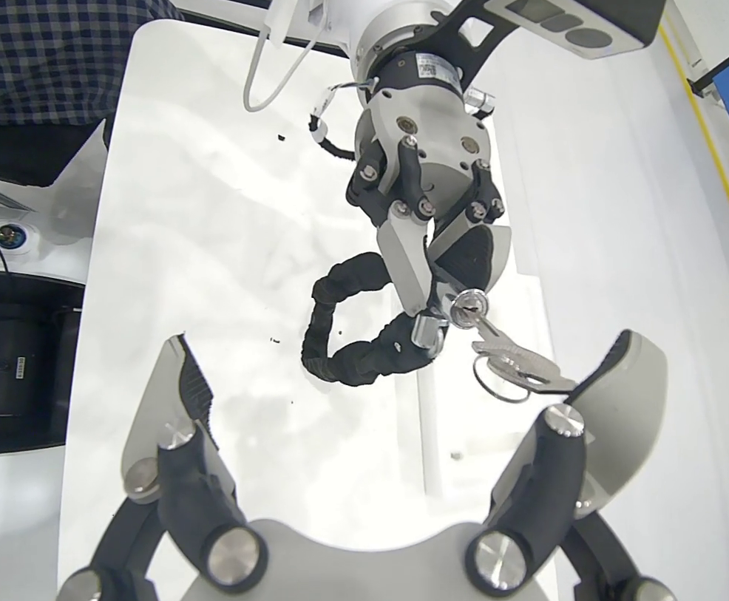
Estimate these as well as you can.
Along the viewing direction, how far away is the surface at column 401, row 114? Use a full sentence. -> The z-distance from the camera to the surface at column 401, row 114 is 7.6 inches.
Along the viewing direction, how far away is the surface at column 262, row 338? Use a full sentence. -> The z-distance from the camera to the surface at column 262, row 338 is 17.3 inches.
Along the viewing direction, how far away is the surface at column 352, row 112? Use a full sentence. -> The z-distance from the camera to the surface at column 352, row 112 is 22.6 inches.
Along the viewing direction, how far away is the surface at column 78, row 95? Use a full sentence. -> The z-distance from the camera to the surface at column 78, row 95 is 21.1 inches.
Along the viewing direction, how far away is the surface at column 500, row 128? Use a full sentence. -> The z-distance from the camera to the surface at column 500, row 128 is 61.2 inches.
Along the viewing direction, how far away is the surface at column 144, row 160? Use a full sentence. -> The z-distance from the camera to the surface at column 144, row 160 is 17.9 inches.
